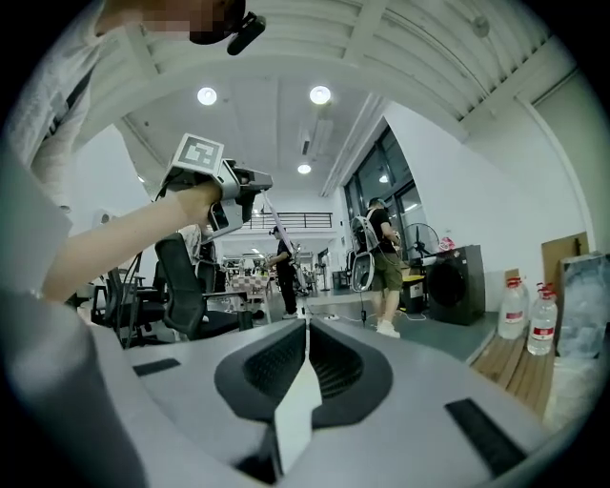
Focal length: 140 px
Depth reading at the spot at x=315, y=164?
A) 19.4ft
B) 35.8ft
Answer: A
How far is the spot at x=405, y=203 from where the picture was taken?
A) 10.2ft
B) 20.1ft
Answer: A
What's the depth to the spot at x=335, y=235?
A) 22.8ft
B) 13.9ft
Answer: A
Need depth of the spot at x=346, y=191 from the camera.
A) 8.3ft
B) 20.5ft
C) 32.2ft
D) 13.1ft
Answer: B
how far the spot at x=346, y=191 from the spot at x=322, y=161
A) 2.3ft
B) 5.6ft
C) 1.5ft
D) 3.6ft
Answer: B
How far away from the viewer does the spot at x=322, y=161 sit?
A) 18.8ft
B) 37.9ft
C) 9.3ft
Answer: A
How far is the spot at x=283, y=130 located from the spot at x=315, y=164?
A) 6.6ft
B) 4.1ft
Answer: A
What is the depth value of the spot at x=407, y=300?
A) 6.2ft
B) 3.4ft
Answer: A
